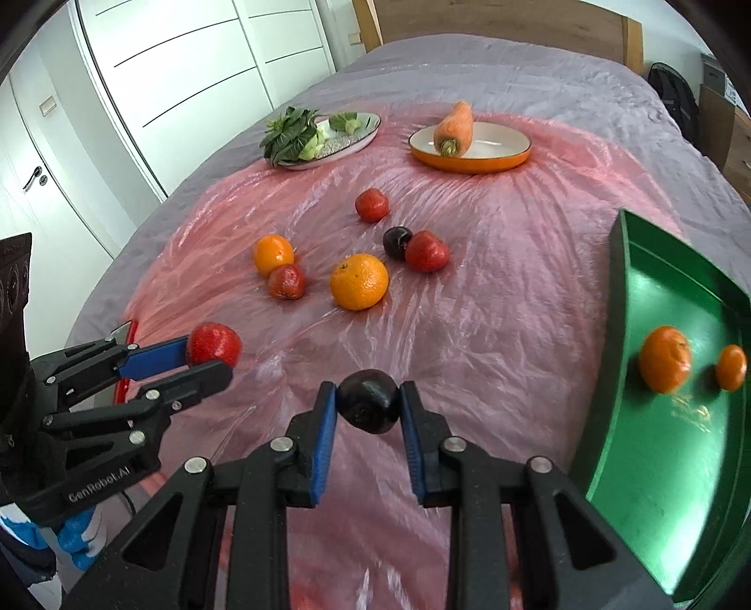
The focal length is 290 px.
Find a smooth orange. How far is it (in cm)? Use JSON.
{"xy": [358, 285], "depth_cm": 20.7}
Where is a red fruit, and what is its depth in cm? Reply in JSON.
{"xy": [210, 341], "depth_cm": 14.3}
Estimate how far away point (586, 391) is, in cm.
13.9
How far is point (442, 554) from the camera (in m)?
0.110
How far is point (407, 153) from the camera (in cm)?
36.3
